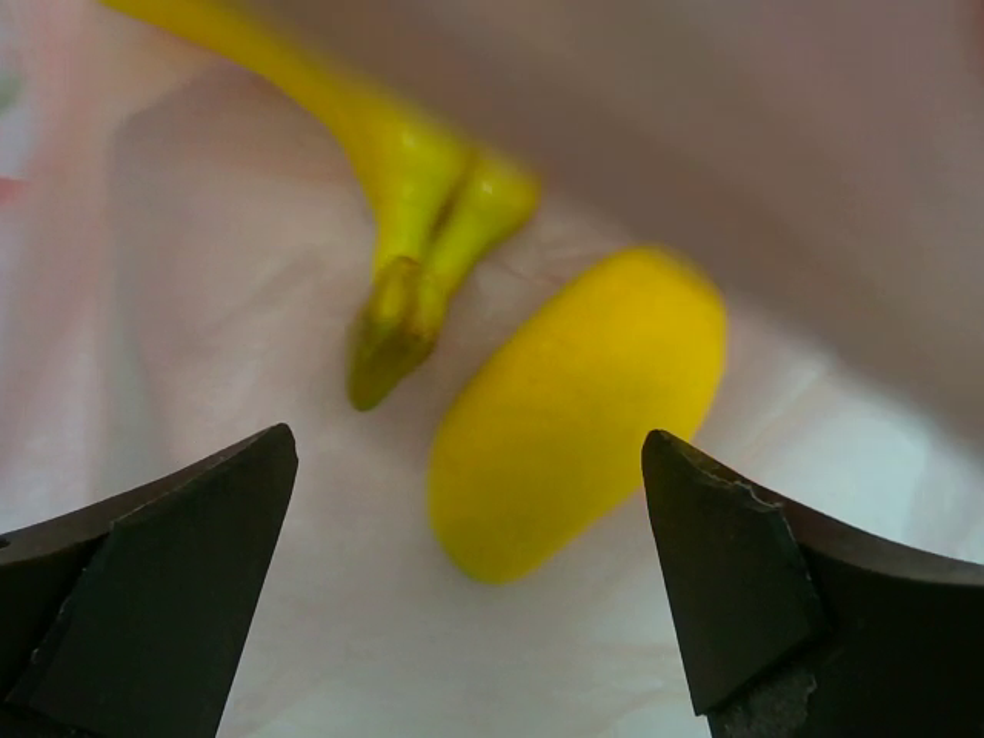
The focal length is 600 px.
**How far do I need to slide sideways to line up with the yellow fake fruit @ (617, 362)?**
Right: 46 mm.

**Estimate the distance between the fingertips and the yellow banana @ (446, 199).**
89 mm.

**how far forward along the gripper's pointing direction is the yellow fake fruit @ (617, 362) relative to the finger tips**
43 mm.

